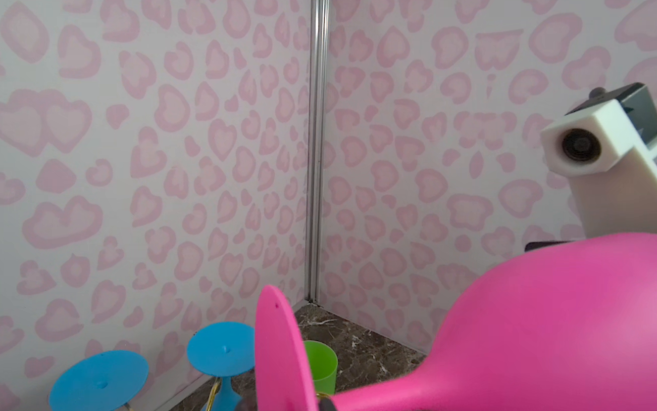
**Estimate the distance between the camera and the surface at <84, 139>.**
446 mm

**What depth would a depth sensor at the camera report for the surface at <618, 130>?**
203 mm

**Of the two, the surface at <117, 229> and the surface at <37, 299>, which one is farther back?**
the surface at <117, 229>

